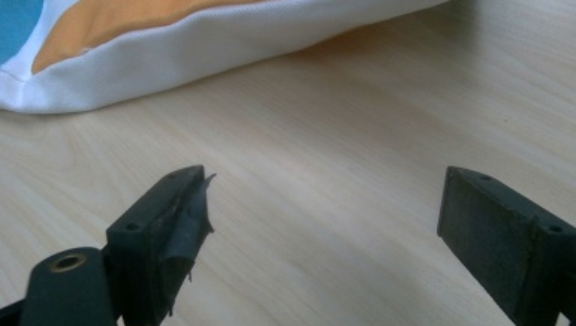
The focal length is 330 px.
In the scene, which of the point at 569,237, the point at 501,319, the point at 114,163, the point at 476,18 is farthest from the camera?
the point at 476,18

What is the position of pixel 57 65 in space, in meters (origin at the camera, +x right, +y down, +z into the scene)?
(-0.123, -0.052, 0.174)

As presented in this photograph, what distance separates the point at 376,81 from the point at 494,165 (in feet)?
0.234

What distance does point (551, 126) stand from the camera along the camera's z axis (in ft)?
0.520

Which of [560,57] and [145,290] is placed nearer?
[145,290]

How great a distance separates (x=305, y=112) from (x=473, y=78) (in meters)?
0.093

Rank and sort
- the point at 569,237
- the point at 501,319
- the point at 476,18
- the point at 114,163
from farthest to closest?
the point at 476,18 → the point at 114,163 → the point at 501,319 → the point at 569,237

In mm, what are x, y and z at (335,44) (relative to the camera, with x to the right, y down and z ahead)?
(28, -70, 189)

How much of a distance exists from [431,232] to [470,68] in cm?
9.8

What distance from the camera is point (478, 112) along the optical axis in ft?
0.537

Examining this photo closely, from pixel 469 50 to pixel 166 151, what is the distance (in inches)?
6.87

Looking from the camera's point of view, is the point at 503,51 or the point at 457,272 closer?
the point at 457,272

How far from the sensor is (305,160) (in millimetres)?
157

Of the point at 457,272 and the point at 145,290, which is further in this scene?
the point at 457,272

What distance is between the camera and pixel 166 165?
159 mm

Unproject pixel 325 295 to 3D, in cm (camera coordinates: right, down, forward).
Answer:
(1.5, 5.3, 13.0)

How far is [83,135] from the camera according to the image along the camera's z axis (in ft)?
0.555

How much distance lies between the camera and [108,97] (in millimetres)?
178

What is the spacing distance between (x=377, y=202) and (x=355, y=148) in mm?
29

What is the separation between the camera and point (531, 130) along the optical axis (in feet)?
0.518

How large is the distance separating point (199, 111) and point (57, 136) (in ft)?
0.243

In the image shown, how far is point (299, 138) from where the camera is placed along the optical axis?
163 millimetres

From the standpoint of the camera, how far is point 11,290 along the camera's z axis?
0.442 feet
